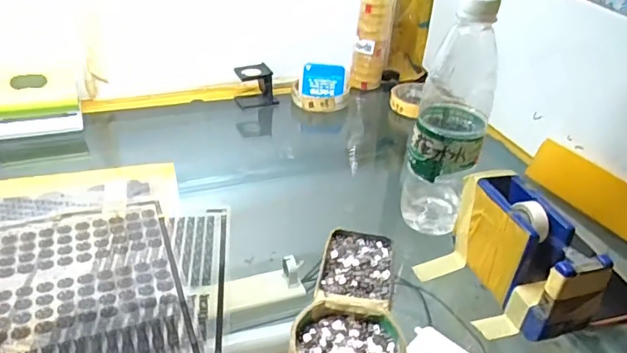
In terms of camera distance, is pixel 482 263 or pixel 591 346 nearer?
pixel 482 263

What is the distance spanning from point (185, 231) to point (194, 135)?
31.5 cm

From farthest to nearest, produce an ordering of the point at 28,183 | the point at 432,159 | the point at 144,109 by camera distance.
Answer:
the point at 144,109, the point at 28,183, the point at 432,159

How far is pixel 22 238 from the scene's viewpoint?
0.464 m

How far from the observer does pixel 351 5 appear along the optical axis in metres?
0.807

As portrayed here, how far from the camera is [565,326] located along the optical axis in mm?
384

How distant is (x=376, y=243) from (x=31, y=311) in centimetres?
28.4

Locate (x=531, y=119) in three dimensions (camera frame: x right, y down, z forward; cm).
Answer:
(28.2, -7.4, 65.4)

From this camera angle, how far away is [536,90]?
639 millimetres

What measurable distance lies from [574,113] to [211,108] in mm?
490

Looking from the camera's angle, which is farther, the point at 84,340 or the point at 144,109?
the point at 144,109

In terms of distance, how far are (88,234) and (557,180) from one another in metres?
0.501

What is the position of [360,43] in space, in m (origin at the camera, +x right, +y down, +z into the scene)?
(0.073, -0.204, 0.785)

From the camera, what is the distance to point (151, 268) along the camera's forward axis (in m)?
0.440

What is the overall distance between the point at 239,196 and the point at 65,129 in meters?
0.289

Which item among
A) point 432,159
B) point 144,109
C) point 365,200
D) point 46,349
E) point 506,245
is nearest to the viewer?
point 46,349

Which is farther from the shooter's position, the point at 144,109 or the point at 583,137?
the point at 144,109

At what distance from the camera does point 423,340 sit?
37.7cm

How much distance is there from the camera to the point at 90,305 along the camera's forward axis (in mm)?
401

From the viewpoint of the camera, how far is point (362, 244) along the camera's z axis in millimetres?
470

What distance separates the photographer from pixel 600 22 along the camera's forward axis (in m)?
0.538

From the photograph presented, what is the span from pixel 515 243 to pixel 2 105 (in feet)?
1.876

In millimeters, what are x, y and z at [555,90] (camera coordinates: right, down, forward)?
(295, -105, 612)
